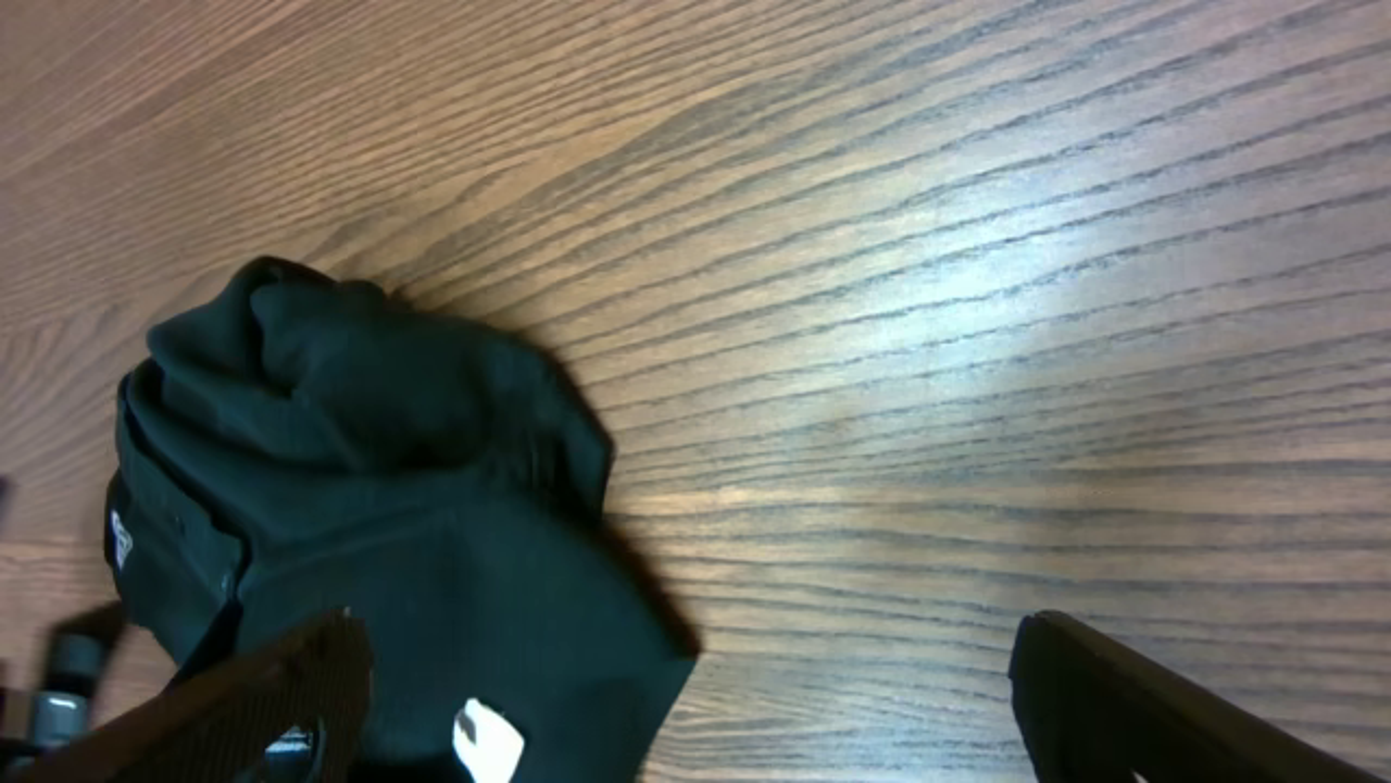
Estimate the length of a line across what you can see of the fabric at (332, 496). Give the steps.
True span ≈ 21.3 cm
Endpoints: (127, 376), (675, 696)
Span in the image = √((675 − 127)² + (696 − 376)²) = 635 px
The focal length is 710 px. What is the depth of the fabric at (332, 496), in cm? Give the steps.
Distance = focal length × true span / span in the image = 710 × 21.3 / 635 = 23.8 cm
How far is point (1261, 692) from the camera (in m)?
0.16
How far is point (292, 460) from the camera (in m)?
0.22
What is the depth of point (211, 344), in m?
0.23
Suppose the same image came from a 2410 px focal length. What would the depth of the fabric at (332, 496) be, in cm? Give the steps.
Distance = focal length × true span / span in the image = 2410 × 21.3 / 635 = 80.8 cm
